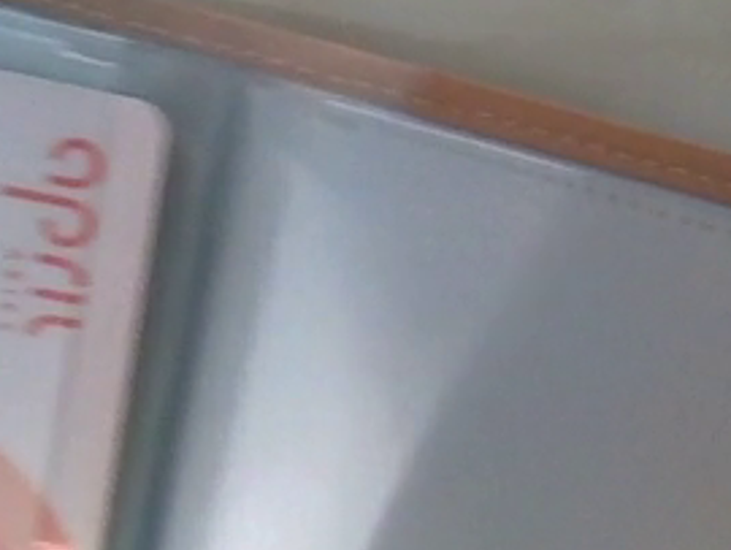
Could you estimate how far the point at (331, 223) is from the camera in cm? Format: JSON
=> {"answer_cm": 11.2}
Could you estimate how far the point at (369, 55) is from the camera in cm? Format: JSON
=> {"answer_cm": 11.3}
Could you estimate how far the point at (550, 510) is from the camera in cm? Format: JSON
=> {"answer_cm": 11.7}
